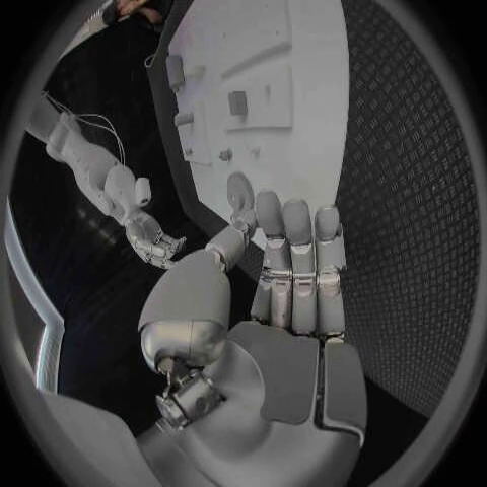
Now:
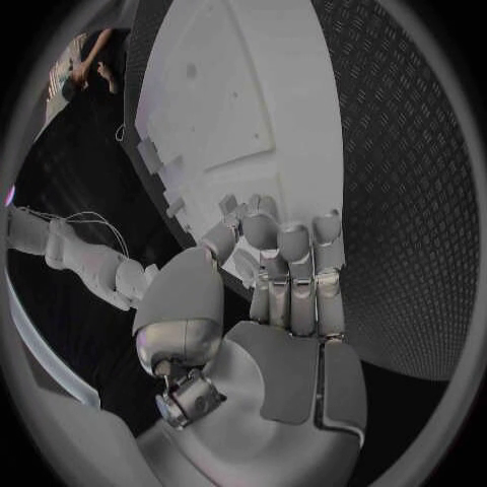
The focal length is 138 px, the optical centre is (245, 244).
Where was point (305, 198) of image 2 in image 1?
[315, 92]
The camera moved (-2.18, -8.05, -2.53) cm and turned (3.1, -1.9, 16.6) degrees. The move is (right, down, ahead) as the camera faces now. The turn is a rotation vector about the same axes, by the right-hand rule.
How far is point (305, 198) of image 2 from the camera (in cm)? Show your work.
In image 1: (315, 92)
Lens distortion: too large to triangulate
Estimated depth ≈ 11.1 cm
